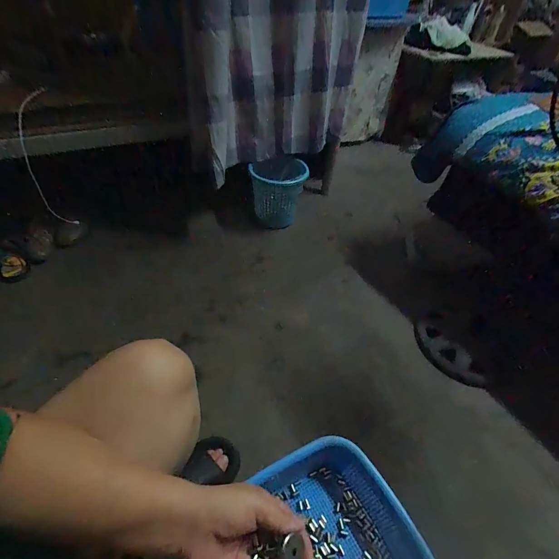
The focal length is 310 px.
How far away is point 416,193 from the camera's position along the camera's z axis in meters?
1.181

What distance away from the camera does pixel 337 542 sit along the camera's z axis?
406 mm

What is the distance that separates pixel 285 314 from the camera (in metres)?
1.107

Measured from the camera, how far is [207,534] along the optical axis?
0.290 meters

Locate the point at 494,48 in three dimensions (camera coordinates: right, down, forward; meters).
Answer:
(1.383, -1.482, 2.018)

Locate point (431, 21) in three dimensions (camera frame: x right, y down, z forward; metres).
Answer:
(0.733, -1.248, 1.518)

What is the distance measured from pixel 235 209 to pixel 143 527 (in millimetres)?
1124

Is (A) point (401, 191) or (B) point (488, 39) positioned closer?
(A) point (401, 191)

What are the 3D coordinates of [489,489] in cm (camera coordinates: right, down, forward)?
(50.6, 50.5, 75.6)

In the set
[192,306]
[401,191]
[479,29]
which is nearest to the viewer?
[192,306]

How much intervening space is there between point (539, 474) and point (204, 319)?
0.959 metres

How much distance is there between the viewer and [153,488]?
30.5cm

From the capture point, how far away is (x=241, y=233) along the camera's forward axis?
1391 millimetres

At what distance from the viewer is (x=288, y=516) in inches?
12.65

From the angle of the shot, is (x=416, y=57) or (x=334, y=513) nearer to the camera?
(x=334, y=513)

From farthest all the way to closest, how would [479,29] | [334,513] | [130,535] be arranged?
[479,29] > [334,513] > [130,535]

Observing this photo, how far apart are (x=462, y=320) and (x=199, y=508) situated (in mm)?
902

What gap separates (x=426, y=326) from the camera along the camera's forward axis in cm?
99.5

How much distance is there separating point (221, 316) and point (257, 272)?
0.735 ft

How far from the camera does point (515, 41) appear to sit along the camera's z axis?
204.4cm

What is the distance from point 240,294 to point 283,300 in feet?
0.521

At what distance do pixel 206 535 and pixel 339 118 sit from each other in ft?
4.059
